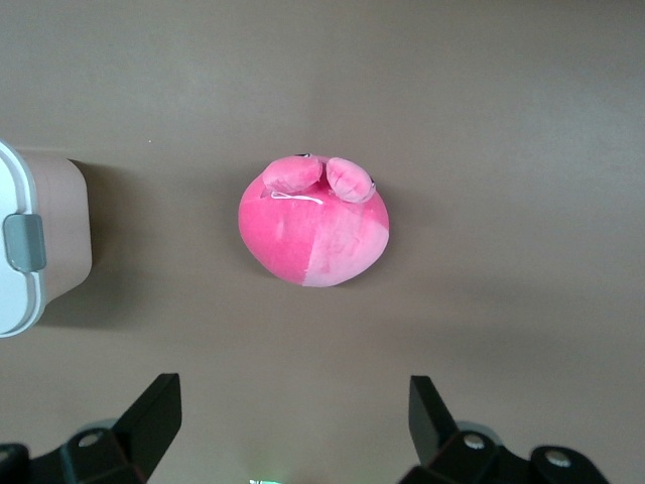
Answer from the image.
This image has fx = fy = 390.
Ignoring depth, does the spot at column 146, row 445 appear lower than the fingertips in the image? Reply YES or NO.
YES
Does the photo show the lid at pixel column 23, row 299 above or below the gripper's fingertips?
above
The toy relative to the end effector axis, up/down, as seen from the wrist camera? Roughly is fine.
up by 5 centimeters
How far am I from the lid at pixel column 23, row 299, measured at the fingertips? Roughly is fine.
around 45 centimeters
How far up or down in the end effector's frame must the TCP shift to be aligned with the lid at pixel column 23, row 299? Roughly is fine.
down by 4 centimeters
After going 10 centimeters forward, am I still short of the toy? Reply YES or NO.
YES
